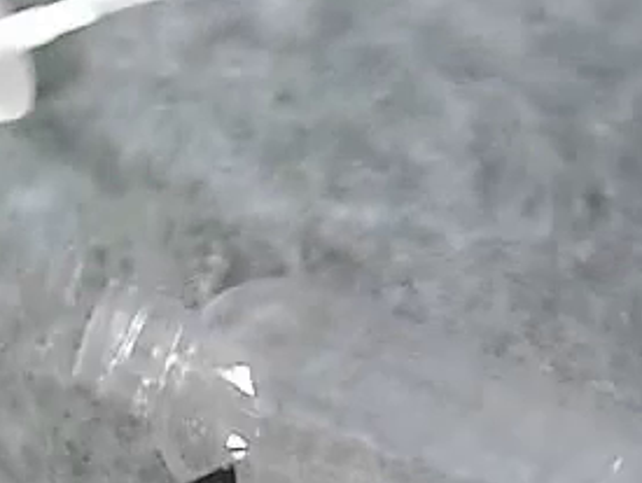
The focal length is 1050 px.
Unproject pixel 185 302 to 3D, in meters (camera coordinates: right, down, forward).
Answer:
(-0.025, 0.011, 0.191)

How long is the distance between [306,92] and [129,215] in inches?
1.52

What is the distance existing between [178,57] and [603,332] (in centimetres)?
8.7

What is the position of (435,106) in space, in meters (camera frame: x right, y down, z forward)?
(0.019, -0.022, 0.174)

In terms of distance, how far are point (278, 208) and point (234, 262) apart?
13mm

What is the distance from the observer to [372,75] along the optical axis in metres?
0.173

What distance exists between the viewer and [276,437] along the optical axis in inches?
7.85

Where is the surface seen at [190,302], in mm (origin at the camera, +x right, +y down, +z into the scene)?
(-24, 11, 191)

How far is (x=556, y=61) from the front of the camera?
0.557 ft

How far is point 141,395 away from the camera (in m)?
0.199

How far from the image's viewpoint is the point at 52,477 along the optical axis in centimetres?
20.8

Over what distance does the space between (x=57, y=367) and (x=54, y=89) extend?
53 mm

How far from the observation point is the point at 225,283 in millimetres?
189

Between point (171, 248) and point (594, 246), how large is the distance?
74mm

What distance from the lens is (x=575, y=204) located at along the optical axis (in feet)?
0.582

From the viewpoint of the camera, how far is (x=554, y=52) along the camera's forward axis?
16.9cm

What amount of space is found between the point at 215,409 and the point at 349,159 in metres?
0.055

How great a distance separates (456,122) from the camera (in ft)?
0.573
